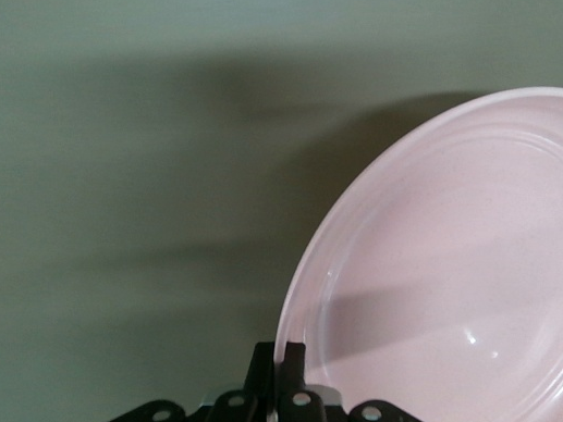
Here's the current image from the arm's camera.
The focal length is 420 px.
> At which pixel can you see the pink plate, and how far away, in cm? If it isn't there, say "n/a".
487,281, 17.3 centimeters
